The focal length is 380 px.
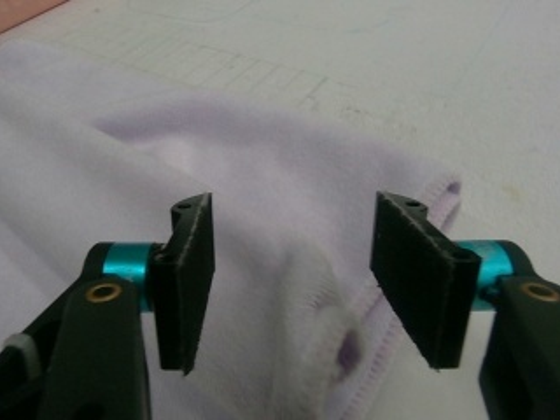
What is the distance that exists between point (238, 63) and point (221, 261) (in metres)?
0.183

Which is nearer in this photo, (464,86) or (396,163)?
(396,163)

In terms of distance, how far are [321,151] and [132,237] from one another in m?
0.094

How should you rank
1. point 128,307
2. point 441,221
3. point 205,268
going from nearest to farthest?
1. point 128,307
2. point 205,268
3. point 441,221

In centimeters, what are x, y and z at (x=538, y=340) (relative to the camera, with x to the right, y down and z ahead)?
(3.7, 1.9, 5.7)

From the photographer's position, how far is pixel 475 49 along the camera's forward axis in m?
0.258

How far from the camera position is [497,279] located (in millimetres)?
74

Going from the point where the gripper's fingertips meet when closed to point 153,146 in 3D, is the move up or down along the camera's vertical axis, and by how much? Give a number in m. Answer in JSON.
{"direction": "up", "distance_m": 0.042}

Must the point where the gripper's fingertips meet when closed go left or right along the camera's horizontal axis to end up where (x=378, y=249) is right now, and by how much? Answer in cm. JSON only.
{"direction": "right", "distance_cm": 2.4}

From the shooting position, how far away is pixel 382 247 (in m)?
0.098

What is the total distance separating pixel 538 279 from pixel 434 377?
0.247 ft

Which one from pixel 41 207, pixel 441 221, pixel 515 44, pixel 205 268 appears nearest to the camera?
pixel 205 268

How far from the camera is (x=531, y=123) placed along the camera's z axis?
0.208 meters

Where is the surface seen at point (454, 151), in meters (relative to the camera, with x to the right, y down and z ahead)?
(0.088, -0.030, 0.200)

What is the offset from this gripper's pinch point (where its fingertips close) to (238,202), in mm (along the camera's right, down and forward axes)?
(-20, -10, 60)

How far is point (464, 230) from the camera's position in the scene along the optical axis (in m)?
0.169

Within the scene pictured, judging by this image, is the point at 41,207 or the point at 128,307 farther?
the point at 41,207

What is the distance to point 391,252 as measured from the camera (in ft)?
0.303

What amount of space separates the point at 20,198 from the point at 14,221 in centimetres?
1.2

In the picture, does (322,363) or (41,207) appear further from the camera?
(41,207)

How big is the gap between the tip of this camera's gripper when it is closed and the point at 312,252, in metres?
0.025

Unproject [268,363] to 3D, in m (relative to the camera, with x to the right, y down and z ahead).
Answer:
(-0.004, 0.045, 0.113)

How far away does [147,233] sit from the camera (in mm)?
158

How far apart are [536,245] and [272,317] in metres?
0.115

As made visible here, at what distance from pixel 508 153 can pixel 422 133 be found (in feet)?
0.136

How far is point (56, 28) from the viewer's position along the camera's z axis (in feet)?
1.198

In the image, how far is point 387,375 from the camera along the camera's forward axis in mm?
124
